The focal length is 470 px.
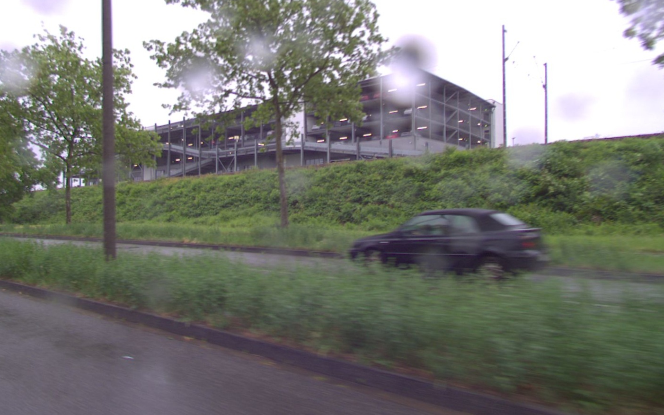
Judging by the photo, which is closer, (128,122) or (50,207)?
(128,122)

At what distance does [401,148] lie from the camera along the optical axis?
71.1 meters

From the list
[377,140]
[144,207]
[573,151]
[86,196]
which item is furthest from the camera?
[377,140]

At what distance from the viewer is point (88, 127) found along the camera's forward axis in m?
27.5

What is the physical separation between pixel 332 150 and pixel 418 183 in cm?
4066

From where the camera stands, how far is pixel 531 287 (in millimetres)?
8788

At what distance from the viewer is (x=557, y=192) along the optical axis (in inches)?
1045

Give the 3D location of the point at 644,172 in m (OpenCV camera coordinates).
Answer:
(15.51, -1.71, 25.51)

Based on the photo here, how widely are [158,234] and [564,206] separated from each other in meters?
20.3

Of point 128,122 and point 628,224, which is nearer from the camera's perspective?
point 628,224

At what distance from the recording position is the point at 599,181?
26145mm

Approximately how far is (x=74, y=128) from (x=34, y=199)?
60.6 metres

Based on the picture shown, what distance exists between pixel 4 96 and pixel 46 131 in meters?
6.35

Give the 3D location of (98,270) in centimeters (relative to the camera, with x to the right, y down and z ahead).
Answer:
(-397, 104, 766)

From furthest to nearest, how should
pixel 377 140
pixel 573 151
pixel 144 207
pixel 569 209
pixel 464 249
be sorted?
pixel 377 140 → pixel 144 207 → pixel 573 151 → pixel 569 209 → pixel 464 249

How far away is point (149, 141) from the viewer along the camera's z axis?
27.2 m

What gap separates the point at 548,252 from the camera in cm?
877

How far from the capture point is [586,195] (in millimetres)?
25994

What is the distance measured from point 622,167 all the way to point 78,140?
30.5 m

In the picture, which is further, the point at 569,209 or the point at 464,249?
the point at 569,209

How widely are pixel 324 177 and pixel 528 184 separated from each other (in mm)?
16352

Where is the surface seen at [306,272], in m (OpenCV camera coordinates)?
(-0.85, 2.03, 15.12)

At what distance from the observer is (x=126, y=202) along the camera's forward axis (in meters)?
54.2
